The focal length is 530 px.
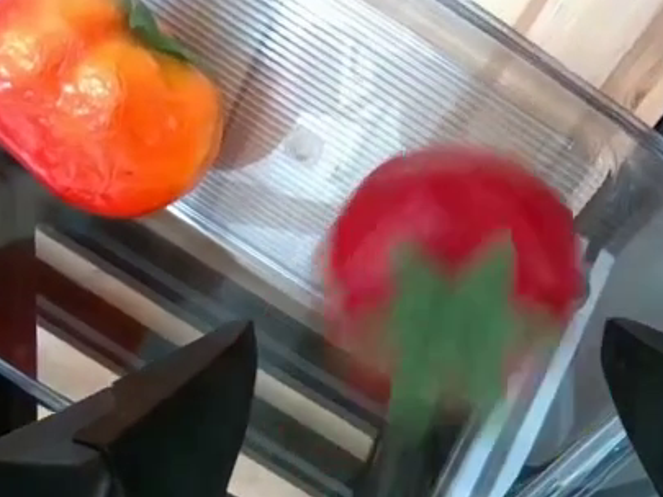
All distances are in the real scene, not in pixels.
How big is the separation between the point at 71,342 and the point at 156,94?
19.1cm

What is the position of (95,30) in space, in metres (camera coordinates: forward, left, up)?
(0.166, 0.070, 0.066)

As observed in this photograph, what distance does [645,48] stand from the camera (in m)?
0.170

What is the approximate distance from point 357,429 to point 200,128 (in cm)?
17.4

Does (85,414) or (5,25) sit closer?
(85,414)

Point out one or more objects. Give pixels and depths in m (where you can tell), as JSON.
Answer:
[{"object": "orange-red tomato", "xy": [95, 94], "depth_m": 0.165}, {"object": "red tomato", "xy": [451, 268]}]

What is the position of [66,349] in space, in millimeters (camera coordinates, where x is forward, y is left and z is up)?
(310, 148, -57)

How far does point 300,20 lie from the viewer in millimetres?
206

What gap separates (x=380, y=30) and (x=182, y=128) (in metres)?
0.081

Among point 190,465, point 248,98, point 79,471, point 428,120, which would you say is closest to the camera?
point 79,471

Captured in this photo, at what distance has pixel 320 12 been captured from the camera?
20.2 cm

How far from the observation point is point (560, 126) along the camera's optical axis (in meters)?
0.189

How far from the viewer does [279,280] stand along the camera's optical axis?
0.843 feet

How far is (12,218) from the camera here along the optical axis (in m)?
0.239

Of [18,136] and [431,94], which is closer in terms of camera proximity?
[18,136]

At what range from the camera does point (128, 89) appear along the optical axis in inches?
6.60

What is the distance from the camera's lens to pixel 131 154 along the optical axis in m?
0.175
